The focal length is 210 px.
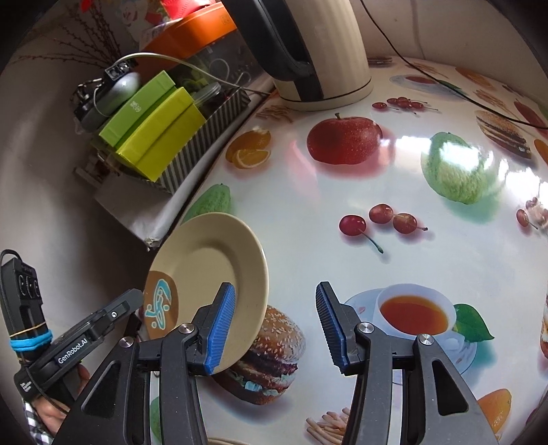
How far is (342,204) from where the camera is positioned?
0.165 meters

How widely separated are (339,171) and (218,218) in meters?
0.119

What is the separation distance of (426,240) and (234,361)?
162 millimetres

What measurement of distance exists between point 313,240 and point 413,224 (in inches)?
3.17

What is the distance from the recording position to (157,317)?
0.174m

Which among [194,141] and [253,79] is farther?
[253,79]

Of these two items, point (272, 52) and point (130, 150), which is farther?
point (130, 150)

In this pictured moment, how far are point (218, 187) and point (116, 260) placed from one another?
89.0 centimetres

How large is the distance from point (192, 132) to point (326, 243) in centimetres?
29.4

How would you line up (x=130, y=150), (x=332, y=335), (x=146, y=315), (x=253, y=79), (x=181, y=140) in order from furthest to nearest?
1. (x=253, y=79)
2. (x=181, y=140)
3. (x=130, y=150)
4. (x=146, y=315)
5. (x=332, y=335)

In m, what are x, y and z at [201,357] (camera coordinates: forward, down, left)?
(0.064, 0.046, 0.027)

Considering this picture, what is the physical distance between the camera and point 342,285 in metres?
0.137

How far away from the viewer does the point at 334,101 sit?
21.7 centimetres

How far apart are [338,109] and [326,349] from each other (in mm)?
257

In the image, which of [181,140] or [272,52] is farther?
[181,140]

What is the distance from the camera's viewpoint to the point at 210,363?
64 millimetres

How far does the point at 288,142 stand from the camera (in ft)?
0.738

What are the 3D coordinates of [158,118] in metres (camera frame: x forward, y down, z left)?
(0.251, -0.172, 0.175)

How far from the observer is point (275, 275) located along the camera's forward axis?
0.162m

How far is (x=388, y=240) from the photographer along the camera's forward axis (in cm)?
13.6

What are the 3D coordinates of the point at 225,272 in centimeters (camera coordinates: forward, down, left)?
(17.1, 3.4, 4.0)

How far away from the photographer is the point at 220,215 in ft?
0.616

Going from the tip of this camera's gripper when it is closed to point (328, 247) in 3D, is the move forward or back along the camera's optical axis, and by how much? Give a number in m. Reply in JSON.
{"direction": "forward", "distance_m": 0.025}

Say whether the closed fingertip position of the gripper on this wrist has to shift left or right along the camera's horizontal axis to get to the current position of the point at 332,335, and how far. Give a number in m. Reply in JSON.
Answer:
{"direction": "right", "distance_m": 0.024}

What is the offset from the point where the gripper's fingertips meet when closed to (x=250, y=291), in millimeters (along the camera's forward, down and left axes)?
(19, 6, 18)

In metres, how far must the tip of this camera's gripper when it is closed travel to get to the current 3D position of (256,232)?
0.070

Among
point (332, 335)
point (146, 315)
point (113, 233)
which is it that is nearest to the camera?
point (332, 335)
